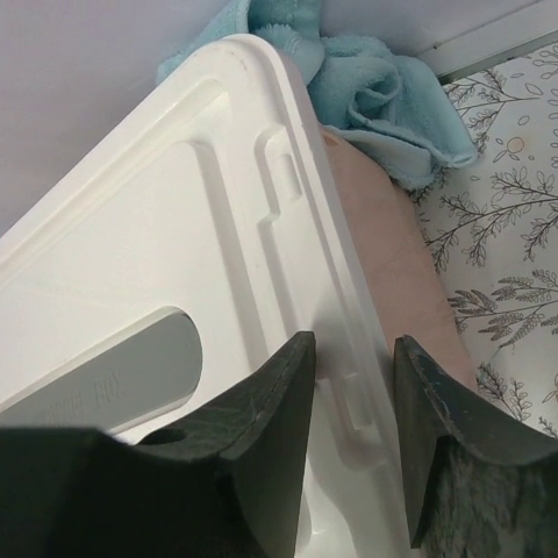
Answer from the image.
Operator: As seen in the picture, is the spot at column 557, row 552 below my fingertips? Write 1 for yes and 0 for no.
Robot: 1.
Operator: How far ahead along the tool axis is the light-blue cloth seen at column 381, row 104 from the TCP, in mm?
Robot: About 194 millimetres, forward only.
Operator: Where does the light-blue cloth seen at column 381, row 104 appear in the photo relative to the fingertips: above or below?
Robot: The light-blue cloth seen at column 381, row 104 appears above the fingertips in the photo.
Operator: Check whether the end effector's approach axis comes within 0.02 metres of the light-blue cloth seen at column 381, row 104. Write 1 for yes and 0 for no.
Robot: 0
